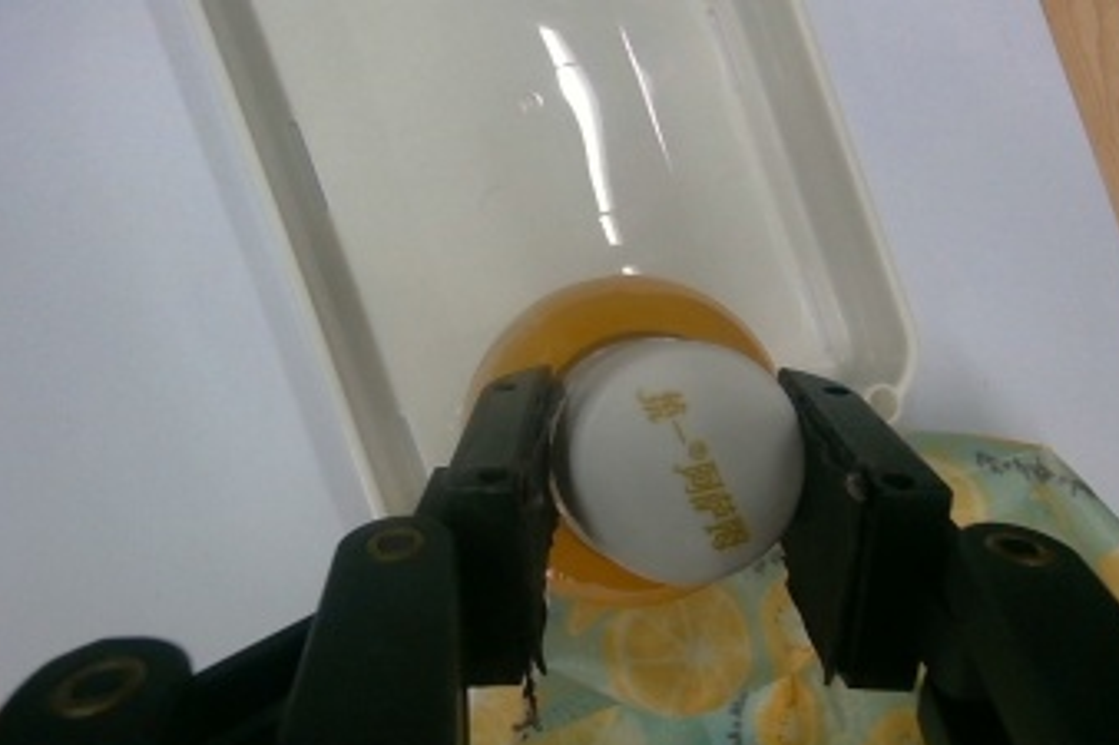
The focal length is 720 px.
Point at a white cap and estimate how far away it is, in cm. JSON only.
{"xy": [677, 442], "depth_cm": 9.0}
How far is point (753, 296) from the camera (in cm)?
29.8
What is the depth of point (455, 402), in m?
0.273
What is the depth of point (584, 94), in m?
0.285
